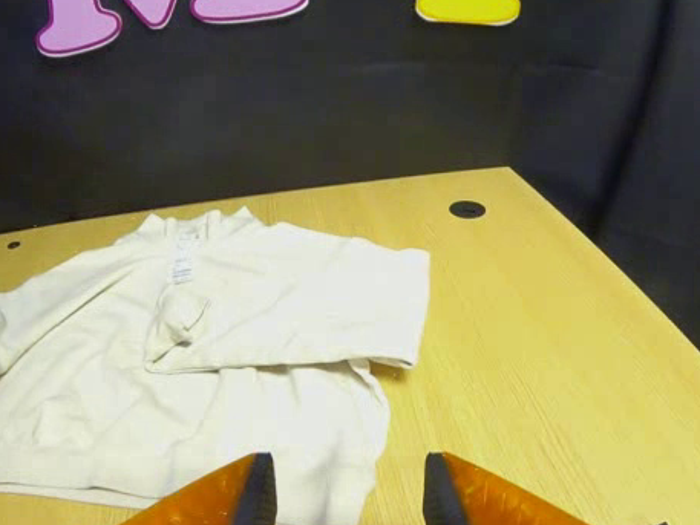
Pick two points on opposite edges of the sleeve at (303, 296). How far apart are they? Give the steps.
Actual size ≈ 30.5 cm
Endpoints: (163, 299), (428, 294)
Apparent size = √((428 − 163)² + (299 − 294)²) = 265 px
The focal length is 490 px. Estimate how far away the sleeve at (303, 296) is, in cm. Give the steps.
Depth = focal length × actual size / apparent size = 490 × 30.5 / 265 = 56.4 cm
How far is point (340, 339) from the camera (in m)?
0.469
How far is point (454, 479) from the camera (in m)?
0.129
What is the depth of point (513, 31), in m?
0.655
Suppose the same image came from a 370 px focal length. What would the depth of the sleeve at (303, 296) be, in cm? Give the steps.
Depth = focal length × actual size / apparent size = 370 × 30.5 / 265 = 42.6 cm
